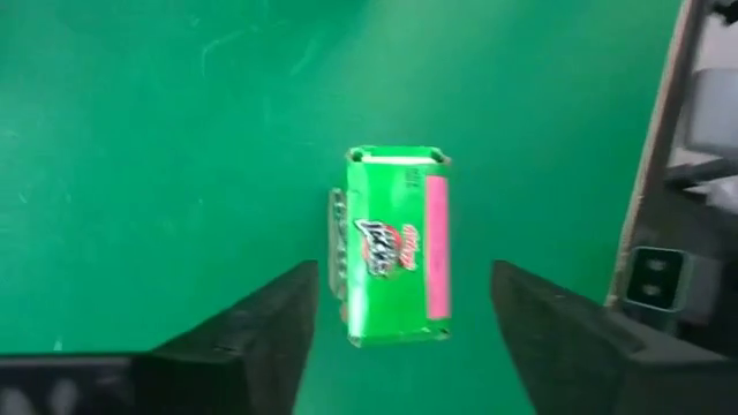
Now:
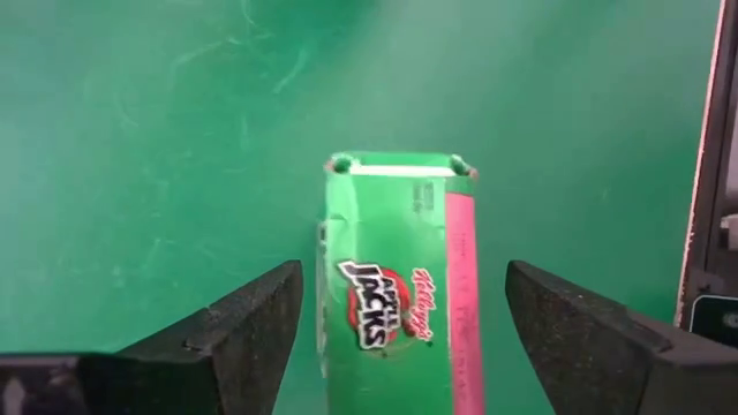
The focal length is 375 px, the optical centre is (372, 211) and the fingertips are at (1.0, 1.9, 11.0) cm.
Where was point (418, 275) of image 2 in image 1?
[407, 229]
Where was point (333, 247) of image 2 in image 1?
[352, 210]
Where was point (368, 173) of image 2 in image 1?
[376, 162]
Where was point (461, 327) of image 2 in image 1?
[435, 262]
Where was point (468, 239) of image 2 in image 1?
[442, 206]
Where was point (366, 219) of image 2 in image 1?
[374, 193]
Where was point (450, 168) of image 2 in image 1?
[431, 158]
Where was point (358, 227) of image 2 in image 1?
[369, 198]
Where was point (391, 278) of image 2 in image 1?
[390, 231]
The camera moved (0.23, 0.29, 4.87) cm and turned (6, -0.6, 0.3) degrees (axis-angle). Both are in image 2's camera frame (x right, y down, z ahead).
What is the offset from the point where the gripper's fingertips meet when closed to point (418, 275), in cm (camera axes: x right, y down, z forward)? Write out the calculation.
In image 1: (407, 229)
Lens distortion: small
Corrected for the turn = (407, 229) rotated by (-6, 0.6, -0.3) degrees = (412, 269)
Shift in x = 412 - 418 = -6 px, too small to triangulate
Depth by eye ~ 9.0 cm
Right of the camera = (x - centre x) * depth / focal length = (418 - 372) * 9.0 / 375 = 1.1 cm
Down from the camera = (y - centre y) * depth / focal length = (275 - 211) * 9.0 / 375 = 1.5 cm
From the fingertips = (right, down, depth) - fingertips = (1.1, 1.5, 9.0) - (1.0, 1.9, 11.0) = (0.1, -0.4, -2.0) cm
Between the fingers? yes
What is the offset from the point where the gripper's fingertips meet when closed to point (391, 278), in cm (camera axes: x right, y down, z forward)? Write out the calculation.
In image 1: (390, 231)
Lens distortion: small
Corrected for the turn = (390, 231) rotated by (-6, 0.6, -0.3) degrees = (394, 271)
Shift in y = 271 - 278 = -7 px, too small to triangulate
Depth by eye ~ 9.0 cm
Right of the camera = (x - centre x) * depth / focal length = (391 - 372) * 9.0 / 375 = 0.5 cm
Down from the camera = (y - centre y) * depth / focal length = (278 - 211) * 9.0 / 375 = 1.6 cm
From the fingertips = (right, down, depth) - fingertips = (0.5, 1.6, 9.0) - (1.0, 1.9, 11.0) = (-0.5, -0.3, -2.0) cm
Between the fingers? yes
